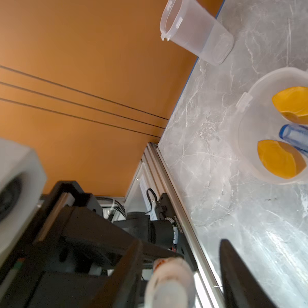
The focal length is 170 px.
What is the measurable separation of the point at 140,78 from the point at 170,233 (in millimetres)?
397

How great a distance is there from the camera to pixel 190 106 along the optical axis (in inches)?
17.49

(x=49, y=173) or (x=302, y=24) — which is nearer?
(x=302, y=24)

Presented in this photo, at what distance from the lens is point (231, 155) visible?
307 mm

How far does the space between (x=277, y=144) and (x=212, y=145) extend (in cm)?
22.8

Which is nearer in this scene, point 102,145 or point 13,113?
point 13,113

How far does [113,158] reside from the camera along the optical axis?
25.33 inches

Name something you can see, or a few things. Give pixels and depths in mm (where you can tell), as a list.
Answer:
- orange wall [73,53]: 439 mm
- blue-capped tube [304,139]
- empty cup [196,32]: 307 mm

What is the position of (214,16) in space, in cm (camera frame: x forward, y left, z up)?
(40.7, -15.3, 32.3)

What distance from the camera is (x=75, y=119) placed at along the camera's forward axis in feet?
1.741

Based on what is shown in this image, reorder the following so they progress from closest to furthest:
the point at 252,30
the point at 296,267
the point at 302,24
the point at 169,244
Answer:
the point at 296,267 → the point at 302,24 → the point at 252,30 → the point at 169,244

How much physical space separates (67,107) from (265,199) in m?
0.510

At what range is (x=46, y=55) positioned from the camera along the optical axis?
16.86 inches

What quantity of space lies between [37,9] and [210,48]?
14.01 inches

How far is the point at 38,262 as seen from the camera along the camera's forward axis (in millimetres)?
109

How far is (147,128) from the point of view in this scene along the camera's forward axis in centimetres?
61.3

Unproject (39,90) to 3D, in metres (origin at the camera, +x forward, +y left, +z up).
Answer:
(0.467, 0.273, 0.144)

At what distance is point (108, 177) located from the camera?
0.686 meters
